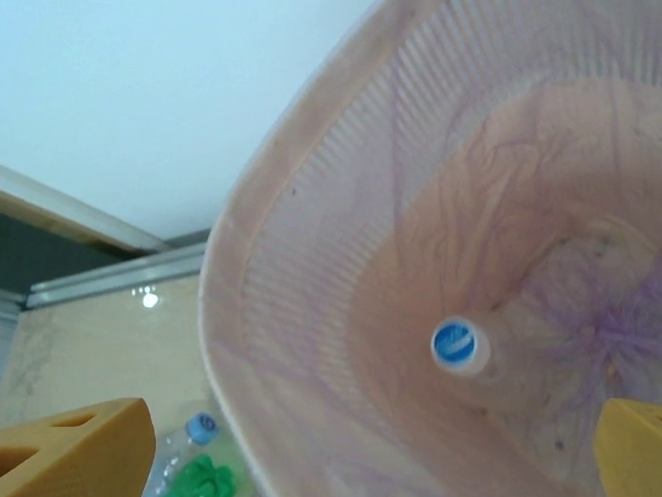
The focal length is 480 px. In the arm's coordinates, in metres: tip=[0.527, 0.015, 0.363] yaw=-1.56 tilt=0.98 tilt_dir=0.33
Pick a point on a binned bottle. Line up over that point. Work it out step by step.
Binned bottle: at (457, 346)
Where the gripper would land: (560, 461)
Error right in the image ~ -0.030 m
Error up in the image ~ 0.057 m
Image right, in the arm's axes = (cos(yaw), sin(yaw)) = (cos(-1.56), sin(-1.56)) = (0.011, -1.000)
Image up, in the arm's axes = (-sin(yaw), cos(yaw)) = (1.000, 0.011)
Move = error right * image right + error up * image up = -0.030 * (0.011, -1.000) + 0.057 * (1.000, 0.011) = (0.057, 0.031) m
Goal = tip + move = (0.527, 0.015) + (0.057, 0.031) = (0.584, 0.046) m
Distance to move = sqrt(0.057**2 + 0.031**2) = 0.065 m
Lined up to begin with (within 0.02 m)? 0.065 >= 0.02, so no
